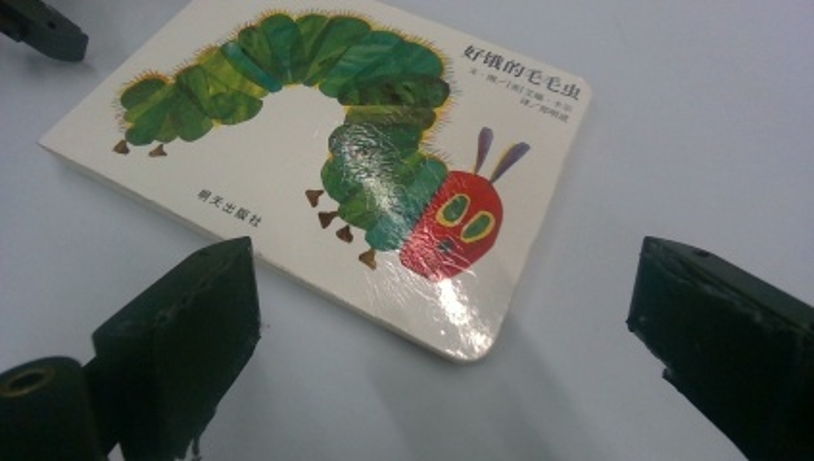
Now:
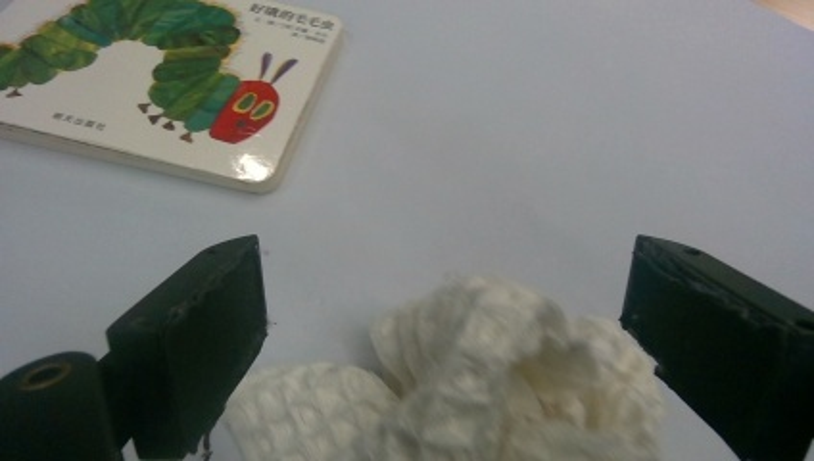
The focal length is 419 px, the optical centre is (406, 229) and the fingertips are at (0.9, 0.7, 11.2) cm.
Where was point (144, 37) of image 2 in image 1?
[323, 83]
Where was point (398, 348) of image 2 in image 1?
out of view
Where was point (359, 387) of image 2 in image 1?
out of view
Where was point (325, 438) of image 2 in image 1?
out of view
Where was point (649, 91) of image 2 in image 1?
out of view
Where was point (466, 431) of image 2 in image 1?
out of view
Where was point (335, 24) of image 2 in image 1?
[582, 91]
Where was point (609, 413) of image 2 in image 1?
out of view
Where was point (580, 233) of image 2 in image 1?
out of view
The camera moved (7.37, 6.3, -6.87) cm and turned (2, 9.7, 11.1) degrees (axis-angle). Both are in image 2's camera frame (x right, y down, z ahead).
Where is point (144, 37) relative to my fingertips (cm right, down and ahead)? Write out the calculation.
Same point in image 1: (323, 83)
Lens distortion: small
Without the rotation = (323, 83) rotated by (-2, -9.7, -11.1) degrees = (221, 118)
Disparity in y = 118 - 37 = 81 px
Pixels from centre = 118 - 229 = -111 px
Depth = (focal length * move down - pixels from centre * move ahead) / disparity = (419 * 6.3 - (-111) * (-6.87)) / 81 = (2639.7 - 762.57) / 81 = 1877.13 / 81 = 23.2 cm
Right of the camera ~ -14.6 cm
Down from the camera ~ -10.8 cm
Offset = (right, down, depth) - fingertips = (-14.6, -10.8, 23.2) - (0.9, 0.7, 11.2) = (-15.5, -11.5, 12.0) cm
Between the fingers? no
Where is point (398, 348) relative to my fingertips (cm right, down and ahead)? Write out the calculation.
Same point in image 1: out of view, so can't triangulate
Estimated depth ~ 15.7 cm
Right of the camera = (x - centre x) * depth / focal length = (398 - 406) * 15.7 / 419 = -0.3 cm
Down from the camera = (y - centre y) * depth / focal length = (348 - 229) * 15.7 / 419 = 4.5 cm
Offset = (right, down, depth) - fingertips = (-0.3, 4.5, 15.7) - (0.9, 0.7, 11.2) = (-1.2, 3.8, 4.5) cm
Between the fingers? no
